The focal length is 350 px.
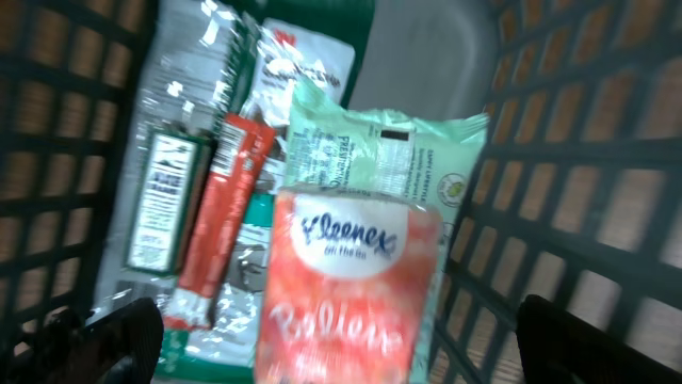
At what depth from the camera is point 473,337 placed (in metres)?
0.168

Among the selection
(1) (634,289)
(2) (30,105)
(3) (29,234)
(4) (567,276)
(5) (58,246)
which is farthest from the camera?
(5) (58,246)

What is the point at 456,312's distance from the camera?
187mm

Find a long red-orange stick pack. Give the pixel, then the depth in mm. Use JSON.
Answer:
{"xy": [218, 203], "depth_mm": 224}

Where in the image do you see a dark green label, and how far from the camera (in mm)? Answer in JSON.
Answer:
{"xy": [165, 197], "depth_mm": 207}

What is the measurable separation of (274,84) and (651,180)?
0.635ft

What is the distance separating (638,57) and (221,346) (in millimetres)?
280

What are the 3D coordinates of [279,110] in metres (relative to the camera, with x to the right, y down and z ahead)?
(-0.040, -0.053, 0.224)

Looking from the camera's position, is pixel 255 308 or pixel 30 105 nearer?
pixel 30 105

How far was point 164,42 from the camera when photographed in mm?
222

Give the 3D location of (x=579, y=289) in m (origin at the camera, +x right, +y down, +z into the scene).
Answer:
(0.082, 0.033, 0.119)

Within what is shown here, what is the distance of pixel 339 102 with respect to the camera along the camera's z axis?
22.7 centimetres

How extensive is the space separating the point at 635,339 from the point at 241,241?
204mm

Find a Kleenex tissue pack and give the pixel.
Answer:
(346, 288)

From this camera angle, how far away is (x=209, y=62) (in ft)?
0.730

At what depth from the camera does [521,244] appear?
0.502 feet

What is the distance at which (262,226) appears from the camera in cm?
23.3

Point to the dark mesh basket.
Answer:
[554,160]

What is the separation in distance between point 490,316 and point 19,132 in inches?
9.55

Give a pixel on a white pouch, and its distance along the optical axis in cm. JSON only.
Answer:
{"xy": [309, 59], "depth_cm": 22.3}

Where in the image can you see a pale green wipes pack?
[389, 144]

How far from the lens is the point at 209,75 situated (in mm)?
223

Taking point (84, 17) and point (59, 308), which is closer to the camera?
point (84, 17)
